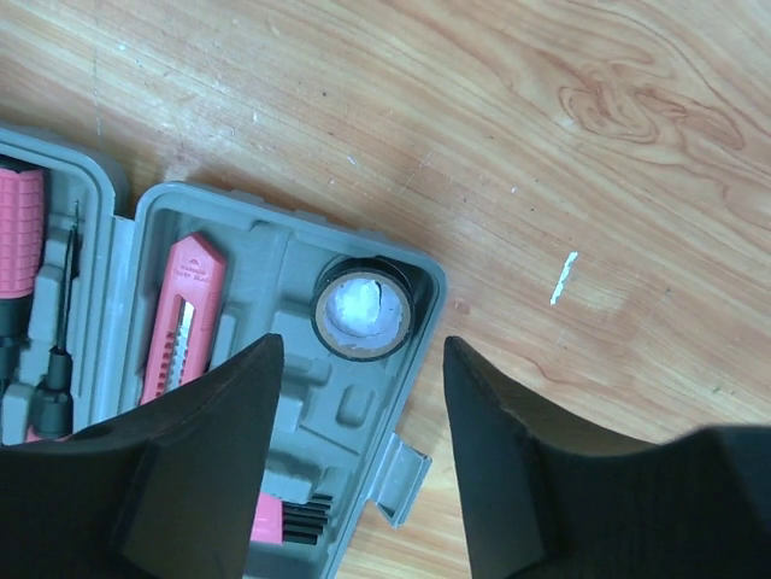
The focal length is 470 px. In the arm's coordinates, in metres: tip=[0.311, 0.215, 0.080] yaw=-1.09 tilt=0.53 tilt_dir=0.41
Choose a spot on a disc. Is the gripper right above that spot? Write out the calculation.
Disc: pixel (362, 308)
Spot straight below the gripper: (361, 296)
Error right in the image ≈ 0.001 m
Error up in the image ≈ -0.005 m
Image right, in the arm's axes = (cos(yaw), sin(yaw)) = (cos(-1.09), sin(-1.09)) = (0.462, -0.887)
Image up, in the arm's axes = (-sin(yaw), cos(yaw)) = (0.887, 0.462)
Move = error right × image right + error up × image up = 0.001 × (0.462, -0.887) + (-0.005) × (0.887, 0.462) = (-0.004, -0.003) m
Goal = tip + move = (0.311, 0.215) + (-0.004, -0.003) = (0.307, 0.212) m
Length of the move = √((-0.004)² + (-0.003)²) = 0.005 m
Lined up (within 0.02 m)? 0.005 < 0.02, so yes
